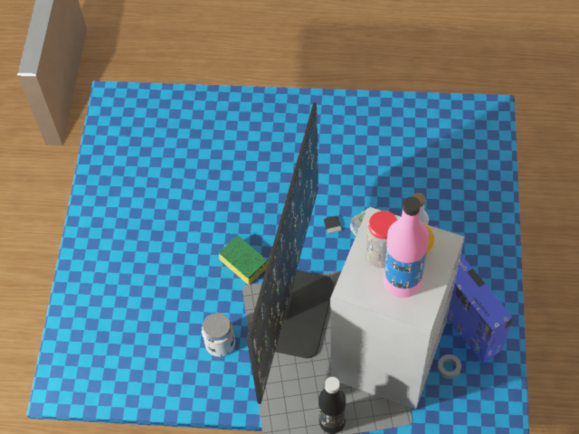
In the comparison between the surface at (164, 183) and the jar at (378, 237), the closer to the camera is the jar at (378, 237).
The segment joining the jar at (378, 237) and the surface at (249, 219) has a length of 0.72 m.
The vector from the plug at (332, 224) to the surface at (358, 384) has a length of 0.44 m.
Comparing the plug at (332, 224) and the surface at (25, 433), the more distant object is the surface at (25, 433).
